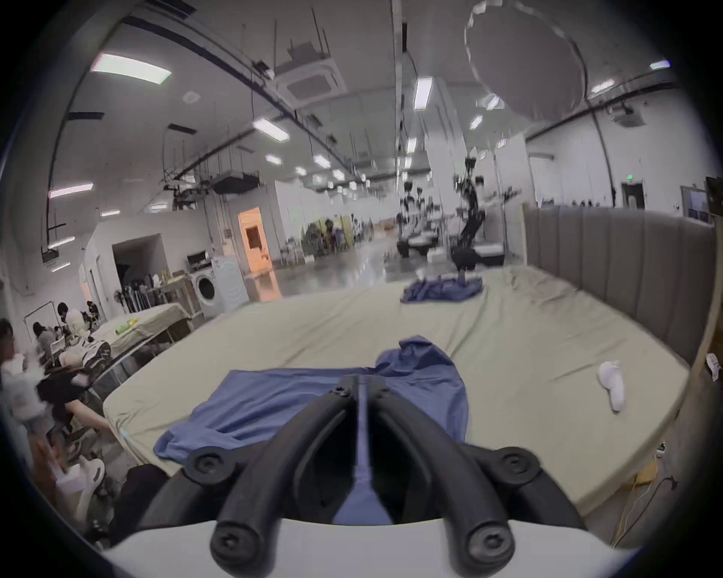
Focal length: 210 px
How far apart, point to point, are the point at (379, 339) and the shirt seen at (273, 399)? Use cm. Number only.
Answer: 35
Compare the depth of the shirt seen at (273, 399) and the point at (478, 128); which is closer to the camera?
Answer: shirt seen at (273, 399)
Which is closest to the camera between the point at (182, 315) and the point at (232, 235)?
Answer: point at (182, 315)
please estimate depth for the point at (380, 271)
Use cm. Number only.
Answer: 353
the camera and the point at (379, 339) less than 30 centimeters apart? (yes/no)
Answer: no
